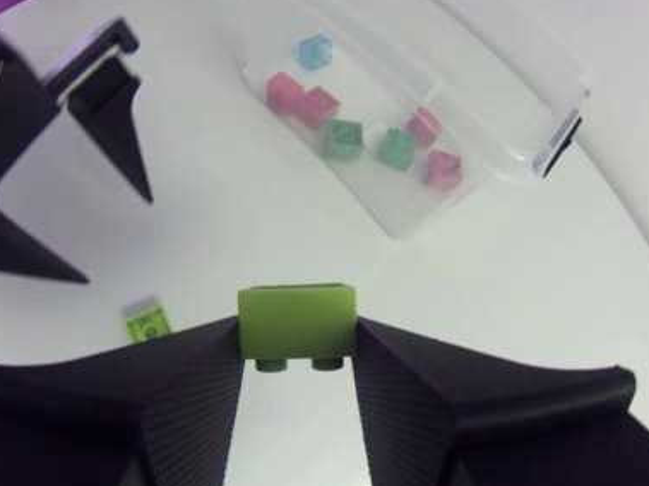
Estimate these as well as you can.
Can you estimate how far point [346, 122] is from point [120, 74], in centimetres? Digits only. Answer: 17.5
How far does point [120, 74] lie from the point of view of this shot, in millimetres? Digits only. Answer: 158
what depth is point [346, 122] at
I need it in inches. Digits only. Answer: 11.3
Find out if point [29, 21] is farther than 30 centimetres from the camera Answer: Yes
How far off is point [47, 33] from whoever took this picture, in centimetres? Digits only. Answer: 36.1
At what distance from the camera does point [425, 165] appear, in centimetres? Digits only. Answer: 25.1
